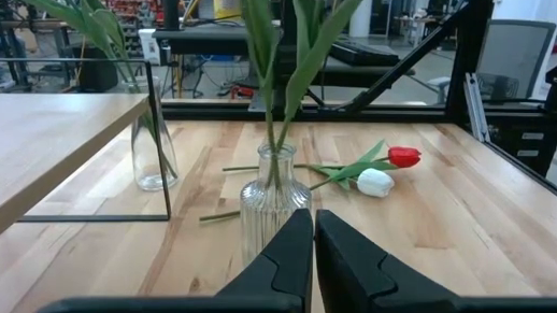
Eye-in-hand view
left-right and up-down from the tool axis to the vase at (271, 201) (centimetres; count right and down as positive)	-1.9, 6.0
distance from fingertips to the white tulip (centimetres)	34.1
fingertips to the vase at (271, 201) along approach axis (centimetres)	13.8
